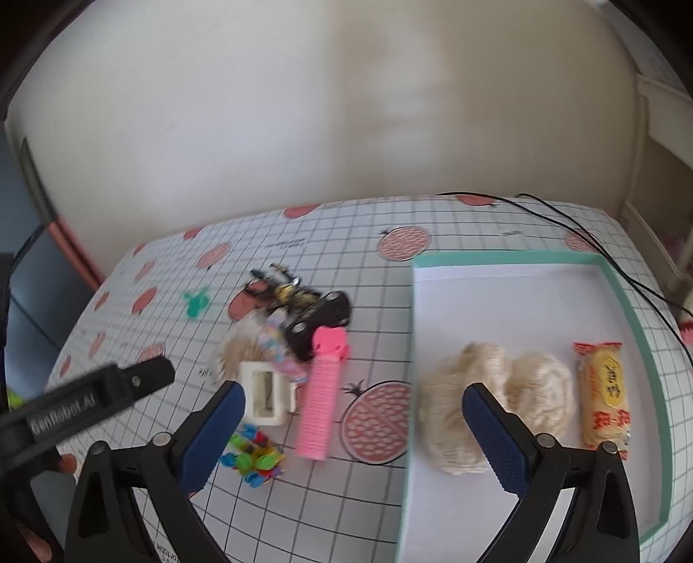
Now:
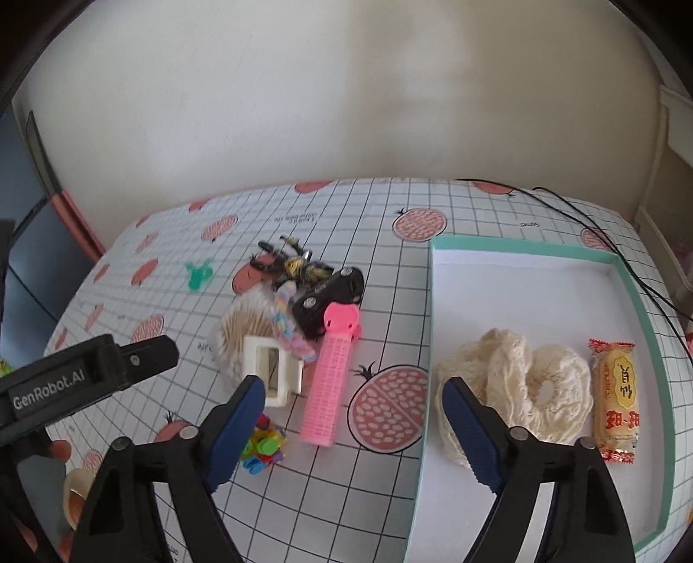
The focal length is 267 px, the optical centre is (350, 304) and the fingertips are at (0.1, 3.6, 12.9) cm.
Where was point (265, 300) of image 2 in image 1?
[258, 326]
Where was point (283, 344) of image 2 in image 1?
[276, 367]
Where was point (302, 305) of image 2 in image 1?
[291, 330]
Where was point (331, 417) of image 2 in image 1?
[322, 433]
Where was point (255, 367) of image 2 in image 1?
[253, 391]
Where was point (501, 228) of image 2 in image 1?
[484, 239]
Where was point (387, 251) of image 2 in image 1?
[372, 272]
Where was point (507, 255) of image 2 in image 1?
[490, 267]
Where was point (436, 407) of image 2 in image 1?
[420, 420]
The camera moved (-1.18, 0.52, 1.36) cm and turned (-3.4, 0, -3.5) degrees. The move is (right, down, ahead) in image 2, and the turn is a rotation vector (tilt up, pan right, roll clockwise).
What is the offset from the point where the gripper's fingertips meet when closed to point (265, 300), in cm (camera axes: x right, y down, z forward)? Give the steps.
Same point in image 1: (258, 326)
Lens distortion: small
Corrected for the turn = (258, 326) rotated by (3.4, 0, 3.5) degrees = (258, 304)
Disparity in x = 258 - 265 = -7 px, too small to triangulate
Depth by eye: about 22.7 cm
Right of the camera: about -7.5 cm
Down from the camera: about -0.3 cm
From the fingertips = (right, down, depth) - fingertips = (-7.5, -0.3, 22.7) - (0.1, 3.6, 12.9) = (-7.6, -3.9, 9.8) cm
Is that point where the fingertips would close? no
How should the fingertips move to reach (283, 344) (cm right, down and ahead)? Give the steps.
Same point in image 1: (276, 367)
Lens distortion: small
Corrected for the turn = (276, 367) rotated by (3.4, 0, 3.5) degrees = (274, 346)
Disparity in x = 274 - 283 = -9 px, too small to triangulate
Depth by eye: about 17.8 cm
Right of the camera: about -4.6 cm
Down from the camera: about 2.8 cm
From the fingertips = (right, down, depth) - fingertips = (-4.6, 2.8, 17.8) - (0.1, 3.6, 12.9) = (-4.7, -0.8, 4.9) cm
Is that point where the fingertips would close? no
